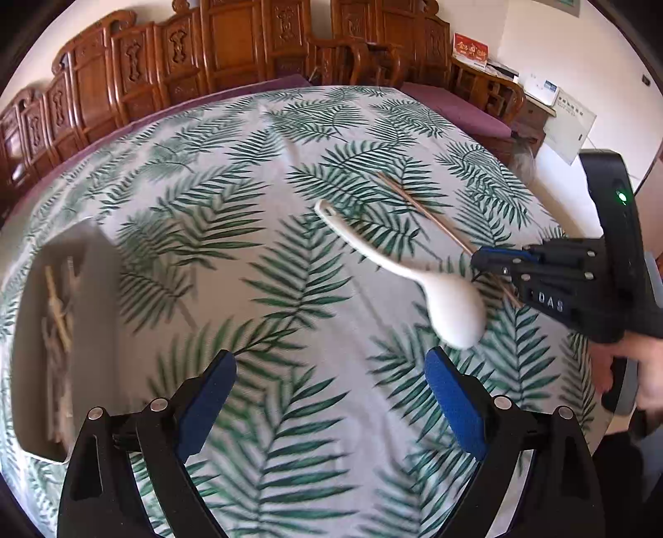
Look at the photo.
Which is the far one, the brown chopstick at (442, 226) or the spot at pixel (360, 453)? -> The brown chopstick at (442, 226) is further away.
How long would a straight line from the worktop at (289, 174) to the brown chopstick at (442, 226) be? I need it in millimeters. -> Roughly 169 mm.
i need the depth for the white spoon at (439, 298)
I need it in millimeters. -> About 166 mm from the camera.
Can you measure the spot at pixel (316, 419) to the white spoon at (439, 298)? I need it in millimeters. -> Around 114 mm.
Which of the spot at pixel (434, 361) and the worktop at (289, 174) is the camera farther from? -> Probably the worktop at (289, 174).
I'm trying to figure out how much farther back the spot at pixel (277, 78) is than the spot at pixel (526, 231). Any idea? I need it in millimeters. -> About 608 mm further away.
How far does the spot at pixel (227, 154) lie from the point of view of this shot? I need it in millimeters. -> Close to 283 mm.
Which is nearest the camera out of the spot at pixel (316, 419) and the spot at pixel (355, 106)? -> It looks like the spot at pixel (316, 419) is nearer.
